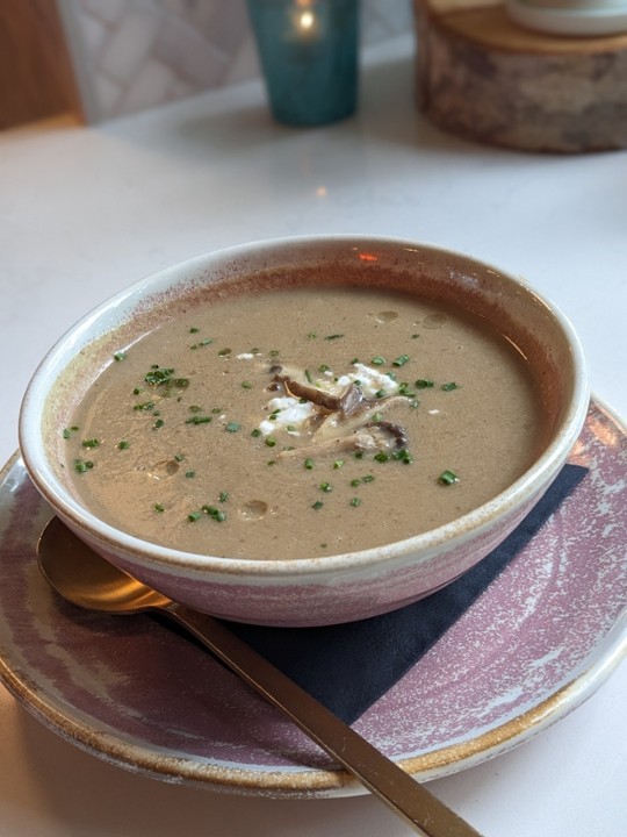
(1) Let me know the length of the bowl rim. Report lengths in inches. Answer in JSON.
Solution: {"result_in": 6.0}
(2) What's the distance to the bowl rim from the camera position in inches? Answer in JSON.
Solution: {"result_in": 16.2}
